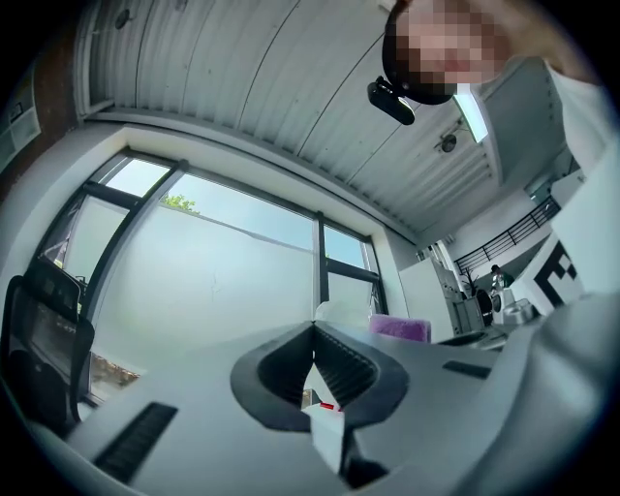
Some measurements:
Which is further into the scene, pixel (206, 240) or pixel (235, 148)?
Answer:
pixel (235, 148)
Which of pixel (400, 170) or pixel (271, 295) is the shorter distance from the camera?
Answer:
pixel (271, 295)
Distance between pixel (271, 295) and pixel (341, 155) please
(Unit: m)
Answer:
1.63 m
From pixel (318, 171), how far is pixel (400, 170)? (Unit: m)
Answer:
1.05 m
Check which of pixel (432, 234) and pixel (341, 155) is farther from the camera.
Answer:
pixel (432, 234)
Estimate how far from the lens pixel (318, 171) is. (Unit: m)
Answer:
1.57 m
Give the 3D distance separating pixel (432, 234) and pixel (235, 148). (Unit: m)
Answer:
3.34 m
